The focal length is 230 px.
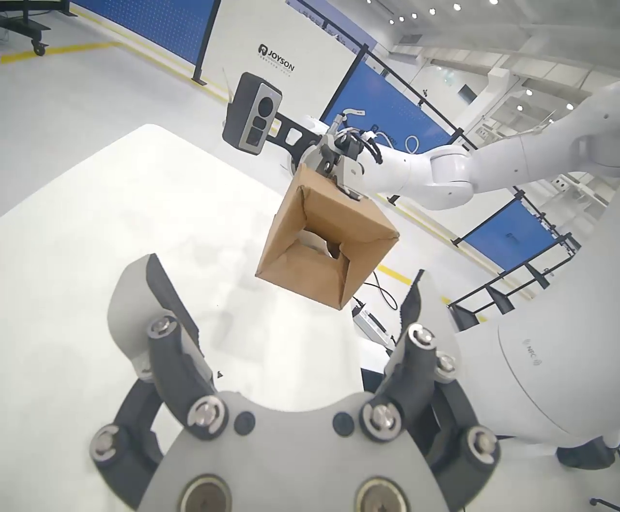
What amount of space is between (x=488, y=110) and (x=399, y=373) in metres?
6.248

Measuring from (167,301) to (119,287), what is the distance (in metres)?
0.018

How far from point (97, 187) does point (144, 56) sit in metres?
2.994

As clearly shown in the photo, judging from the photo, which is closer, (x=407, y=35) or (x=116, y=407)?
(x=116, y=407)

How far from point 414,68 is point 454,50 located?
883mm

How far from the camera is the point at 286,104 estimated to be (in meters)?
2.618

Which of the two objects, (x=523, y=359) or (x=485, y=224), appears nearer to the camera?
(x=523, y=359)

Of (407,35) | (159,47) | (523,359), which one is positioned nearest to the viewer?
(523,359)

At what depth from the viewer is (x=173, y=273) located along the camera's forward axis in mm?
354

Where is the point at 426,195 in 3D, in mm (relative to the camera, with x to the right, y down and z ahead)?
(252, -125, 438)

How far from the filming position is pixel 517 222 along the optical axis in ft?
10.950

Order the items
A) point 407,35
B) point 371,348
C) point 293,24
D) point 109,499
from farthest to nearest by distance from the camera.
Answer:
point 407,35
point 293,24
point 371,348
point 109,499

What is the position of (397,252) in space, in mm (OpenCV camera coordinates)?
(1070, -85, 2423)

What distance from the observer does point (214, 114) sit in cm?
221.1

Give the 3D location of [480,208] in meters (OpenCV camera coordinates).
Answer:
(2.789, -0.781, 3.383)

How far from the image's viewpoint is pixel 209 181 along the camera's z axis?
1.768 ft

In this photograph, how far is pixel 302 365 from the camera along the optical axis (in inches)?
14.99

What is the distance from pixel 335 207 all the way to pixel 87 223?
373 mm

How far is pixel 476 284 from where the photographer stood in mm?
3046

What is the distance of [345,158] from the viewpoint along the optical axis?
8.03 inches

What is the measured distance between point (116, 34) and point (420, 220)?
4494 millimetres

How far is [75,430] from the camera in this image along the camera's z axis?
0.197 metres

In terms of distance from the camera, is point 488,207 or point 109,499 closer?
point 109,499
